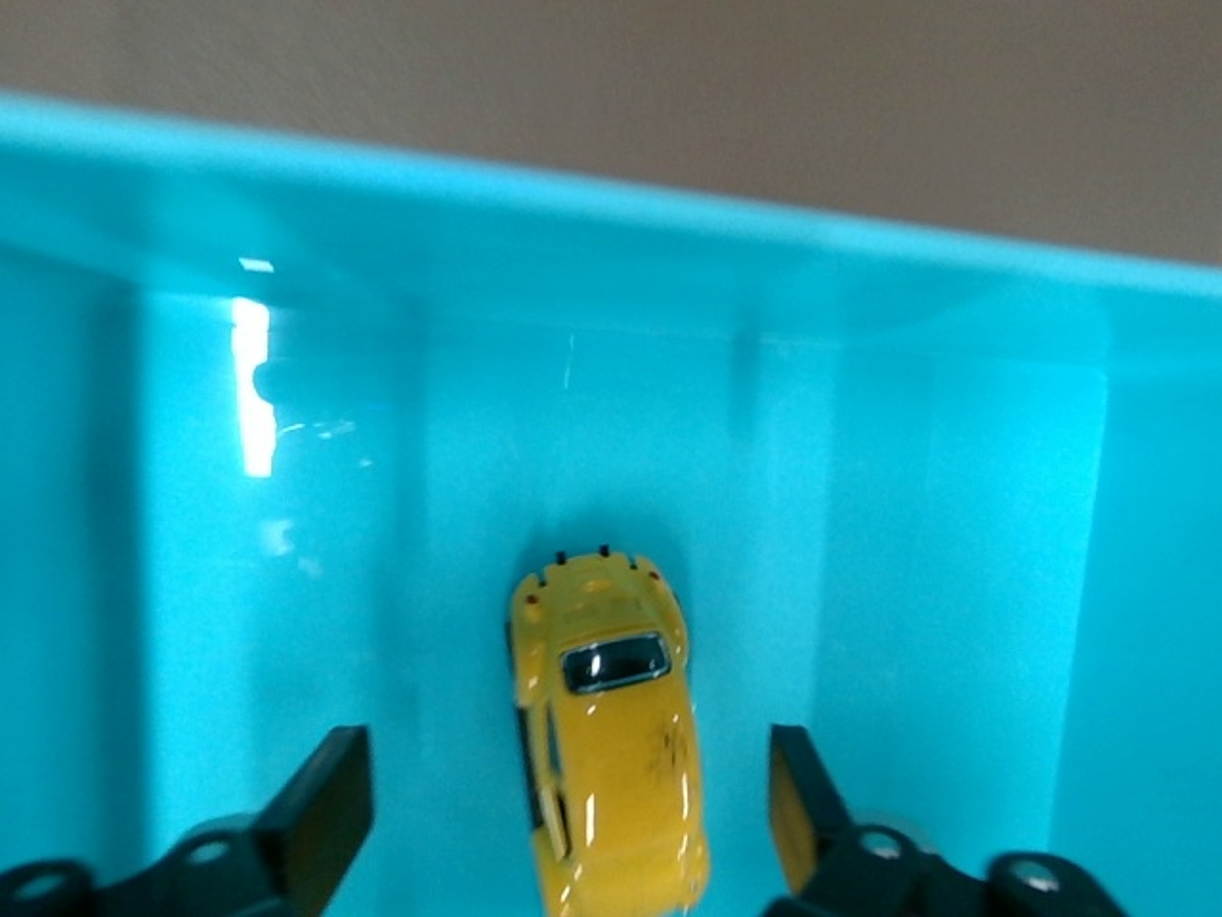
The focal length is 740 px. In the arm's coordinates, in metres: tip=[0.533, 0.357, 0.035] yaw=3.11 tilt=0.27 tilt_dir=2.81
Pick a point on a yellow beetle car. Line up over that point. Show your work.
Yellow beetle car: at (606, 751)
Where the gripper would land: (570, 746)
Offset right in the picture ≈ 0.006 m
Offset up in the picture ≈ 0.003 m
Picture right, in the arm's axes = (cos(yaw), sin(yaw)) = (cos(3.11), sin(3.11)) = (-1.000, 0.032)
Picture up, in the arm's axes = (-sin(yaw), cos(yaw)) = (-0.032, -1.000)
Move = offset right × picture right + offset up × picture up = 0.006 × (-1.000, 0.032) + 0.003 × (-0.032, -1.000) = (-0.006, -0.003) m
Target = tip + move = (0.533, 0.357) + (-0.006, -0.003) = (0.527, 0.354) m
Length of the move = √((-0.006)² + (-0.003)²) = 0.007 m
Lined up before the move (within 0.02 m)? 0.007 < 0.02, so yes
